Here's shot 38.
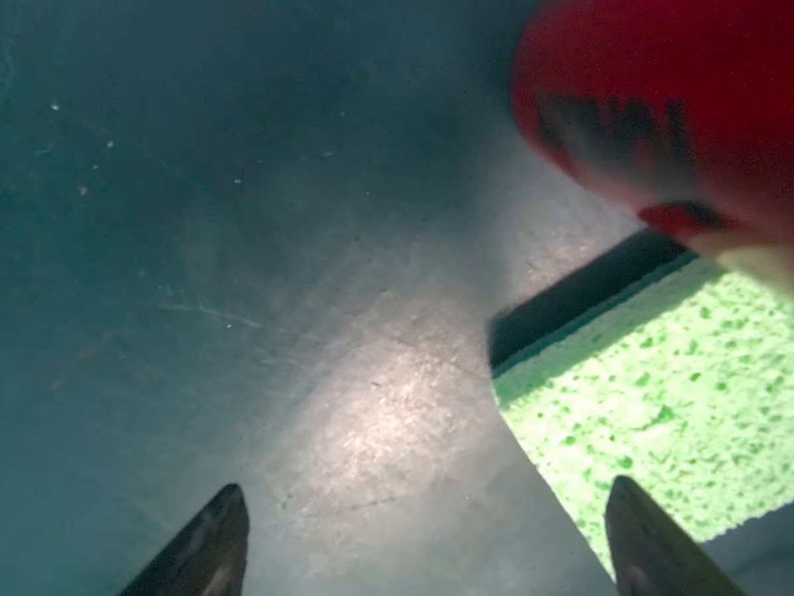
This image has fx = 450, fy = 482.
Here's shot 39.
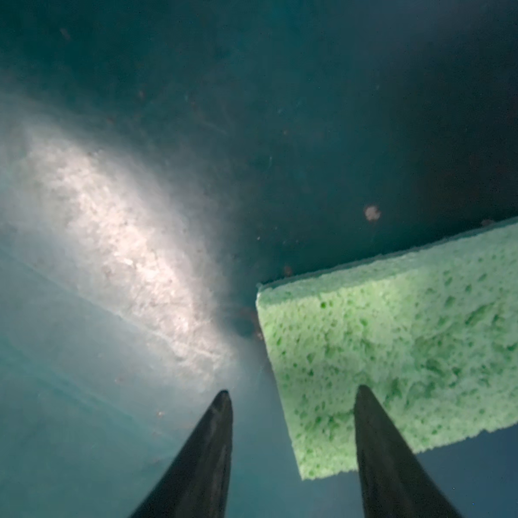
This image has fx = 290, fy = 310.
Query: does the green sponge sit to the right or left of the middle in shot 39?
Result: Right.
